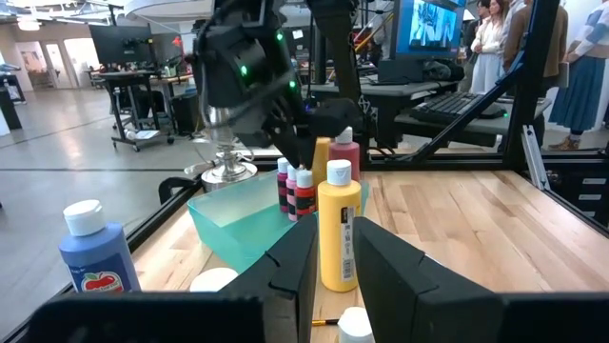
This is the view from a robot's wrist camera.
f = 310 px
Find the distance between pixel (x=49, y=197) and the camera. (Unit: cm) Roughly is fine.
216 centimetres.
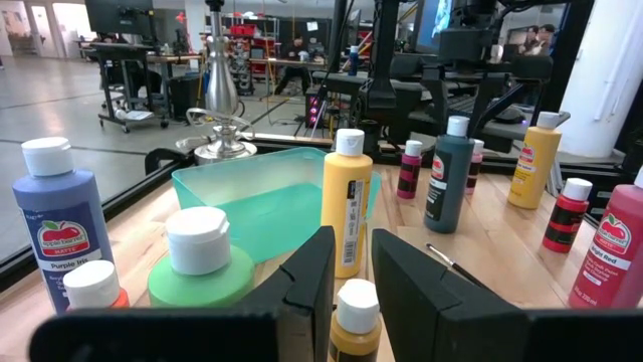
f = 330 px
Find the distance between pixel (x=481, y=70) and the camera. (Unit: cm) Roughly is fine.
40 centimetres.
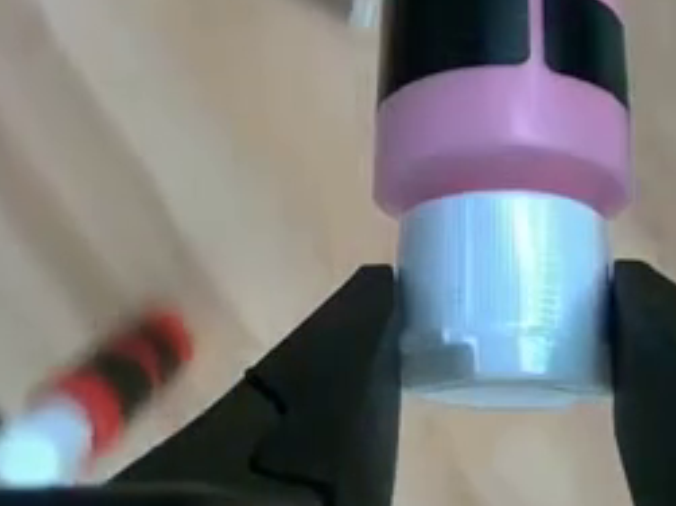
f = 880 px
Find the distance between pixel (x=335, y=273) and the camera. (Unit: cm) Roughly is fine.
37 centimetres.
